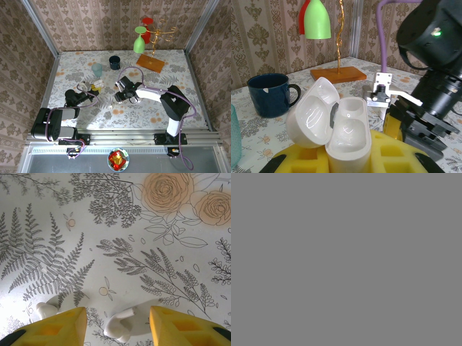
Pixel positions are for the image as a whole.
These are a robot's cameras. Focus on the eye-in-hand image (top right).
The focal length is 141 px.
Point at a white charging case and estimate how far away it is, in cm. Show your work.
Pixel: (349, 142)
Opposite edges: (300, 98), (370, 153)
Apparent size = √((370 - 300)² + (153 - 98)²) = 89 px
Physical size ≈ 3.9 cm
Distance = focal length × physical size / apparent size = 141 × 3.9 / 89 = 6.2 cm
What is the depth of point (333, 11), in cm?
70.9
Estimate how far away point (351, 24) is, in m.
0.861
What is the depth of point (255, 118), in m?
0.338
